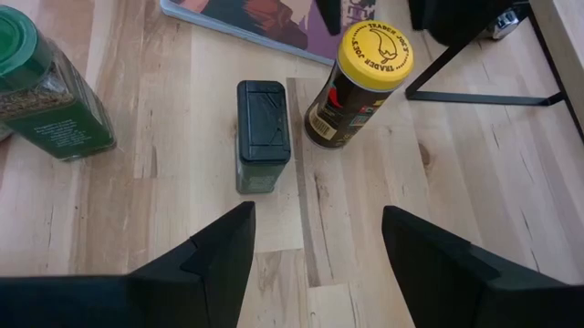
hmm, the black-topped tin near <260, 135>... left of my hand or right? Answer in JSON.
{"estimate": "left"}
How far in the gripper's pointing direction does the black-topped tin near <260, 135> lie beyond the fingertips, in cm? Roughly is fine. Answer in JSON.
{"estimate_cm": 8}
